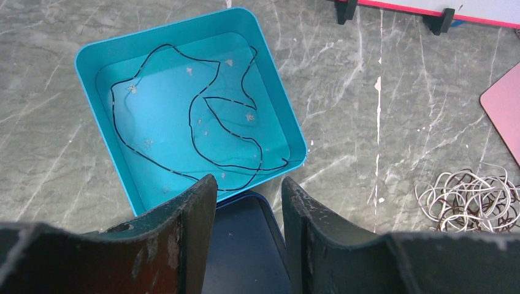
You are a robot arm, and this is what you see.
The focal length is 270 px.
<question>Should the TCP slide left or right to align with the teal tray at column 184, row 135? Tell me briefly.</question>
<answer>It's left for the teal tray at column 184, row 135.</answer>
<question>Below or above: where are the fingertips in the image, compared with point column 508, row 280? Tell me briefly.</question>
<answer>The fingertips appear above point column 508, row 280 in the image.</answer>
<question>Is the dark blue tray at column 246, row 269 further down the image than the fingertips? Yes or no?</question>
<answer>Yes.</answer>
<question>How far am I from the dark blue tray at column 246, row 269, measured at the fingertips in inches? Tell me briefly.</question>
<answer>Close to 8.1 inches.</answer>
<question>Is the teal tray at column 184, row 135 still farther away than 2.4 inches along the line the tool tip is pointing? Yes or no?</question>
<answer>Yes.</answer>
